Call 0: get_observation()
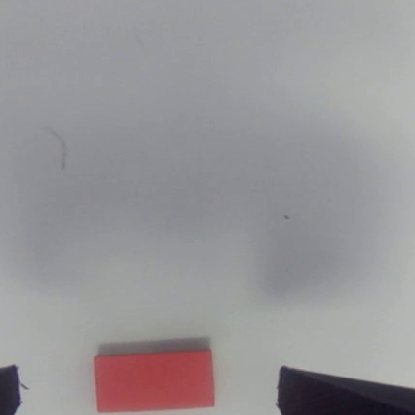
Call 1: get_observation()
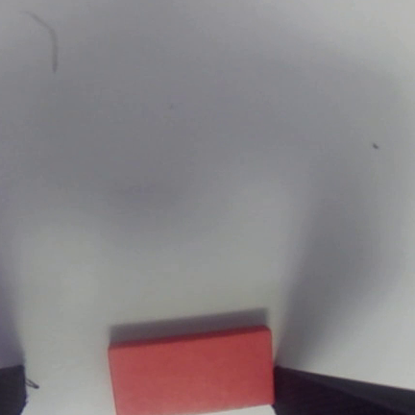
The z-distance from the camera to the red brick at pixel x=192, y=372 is 105 mm.
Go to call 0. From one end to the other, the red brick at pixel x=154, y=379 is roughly 41 mm.
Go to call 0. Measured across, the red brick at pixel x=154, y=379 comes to 20 mm.
